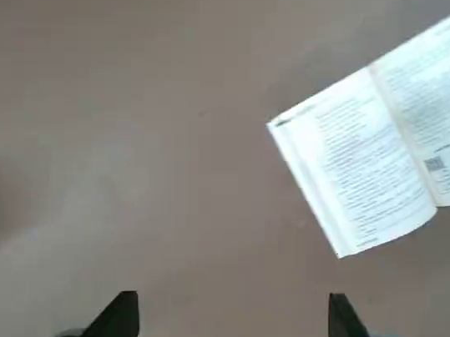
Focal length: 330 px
how far in front of the tool tip is the book near column 412, row 137, along the approach
Roughly is fine.
The gripper's remaining advance to be level with the book near column 412, row 137 is 326 mm.
Work out how far left or right the book near column 412, row 137 is from the claw. Roughly is fine.
In the left-right direction, the book near column 412, row 137 is displaced from the claw by 232 mm to the right.
